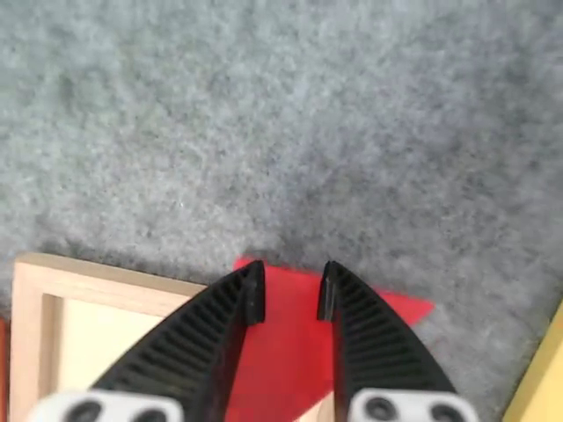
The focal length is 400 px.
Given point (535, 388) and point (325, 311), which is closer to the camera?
point (325, 311)

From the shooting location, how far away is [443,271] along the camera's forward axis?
0.443ft

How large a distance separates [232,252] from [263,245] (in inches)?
0.42

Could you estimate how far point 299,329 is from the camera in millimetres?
125

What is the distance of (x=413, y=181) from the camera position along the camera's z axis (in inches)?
4.90

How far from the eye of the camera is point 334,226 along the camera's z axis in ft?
0.425

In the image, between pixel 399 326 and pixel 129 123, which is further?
pixel 129 123

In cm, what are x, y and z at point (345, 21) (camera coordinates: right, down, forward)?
(1.5, -5.2, 10.9)

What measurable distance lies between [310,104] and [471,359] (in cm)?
11.0

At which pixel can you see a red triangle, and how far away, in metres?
[300,342], 0.124 metres

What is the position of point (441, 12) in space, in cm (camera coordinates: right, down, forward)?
(4.1, -5.4, 10.9)

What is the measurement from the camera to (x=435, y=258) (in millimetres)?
133

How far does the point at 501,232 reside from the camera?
0.130 metres

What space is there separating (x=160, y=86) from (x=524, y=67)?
104 mm

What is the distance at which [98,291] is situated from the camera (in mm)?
127

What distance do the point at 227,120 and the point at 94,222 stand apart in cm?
5.5

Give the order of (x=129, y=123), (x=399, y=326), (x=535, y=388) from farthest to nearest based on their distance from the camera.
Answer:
(x=535, y=388), (x=129, y=123), (x=399, y=326)

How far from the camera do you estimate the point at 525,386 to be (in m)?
0.147
